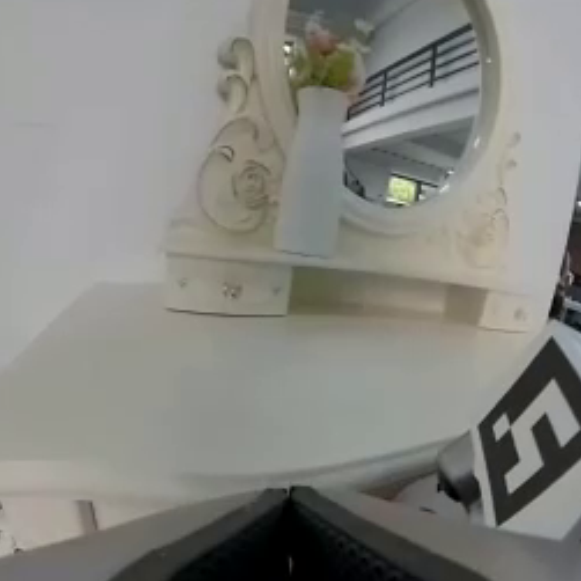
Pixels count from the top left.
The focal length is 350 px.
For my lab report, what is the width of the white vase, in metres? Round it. 0.08m
